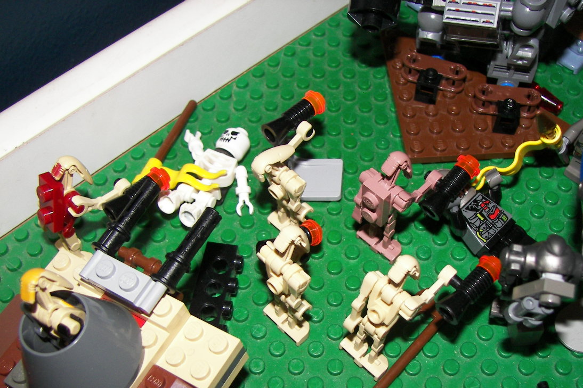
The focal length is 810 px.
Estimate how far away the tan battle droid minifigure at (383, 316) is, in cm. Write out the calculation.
Endpoints: (448, 264), (369, 373)
Actual size ≈ 3.8 cm
Size in the image = √((448 - 369)² + (373 - 264)²) = 135 px
Depth = focal length × actual size / size in the image = 810 × 3.8 / 135 = 22.8 cm
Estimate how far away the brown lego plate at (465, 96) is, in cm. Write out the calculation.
Endpoints: (398, 122), (568, 123)
Actual size ≈ 6.3 cm
Size in the image = √((568 - 398)² + (123 - 122)²) = 170 px
Depth = focal length × actual size / size in the image = 810 × 6.3 / 170 = 30.0 cm
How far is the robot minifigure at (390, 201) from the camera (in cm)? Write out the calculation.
Endpoints: (408, 156), (363, 240)
Actual size ≈ 2.9 cm
Size in the image = √((408 - 363)² + (240 - 156)²) = 95 px
Depth = focal length × actual size / size in the image = 810 × 2.9 / 95 = 24.7 cm
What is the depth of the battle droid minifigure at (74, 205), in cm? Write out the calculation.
Endpoints: (126, 179), (70, 250)
Actual size ≈ 2.7 cm
Size in the image = √((126 - 70)² + (250 - 179)²) = 90 px
Depth = focal length × actual size / size in the image = 810 × 2.7 / 90 = 24.3 cm
